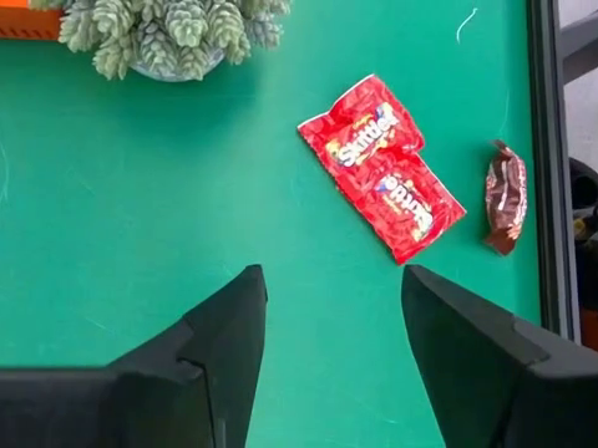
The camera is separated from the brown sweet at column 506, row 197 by 32.4 centimetres.
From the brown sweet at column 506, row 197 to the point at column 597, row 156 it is 134.2 centimetres.
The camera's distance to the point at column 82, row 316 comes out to 26.1 centimetres.
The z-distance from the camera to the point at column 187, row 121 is 29.5 centimetres.
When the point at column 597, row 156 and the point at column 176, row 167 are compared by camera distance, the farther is the point at column 597, row 156.
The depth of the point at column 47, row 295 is 25.8 centimetres.
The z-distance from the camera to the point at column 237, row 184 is 29.7 centimetres.
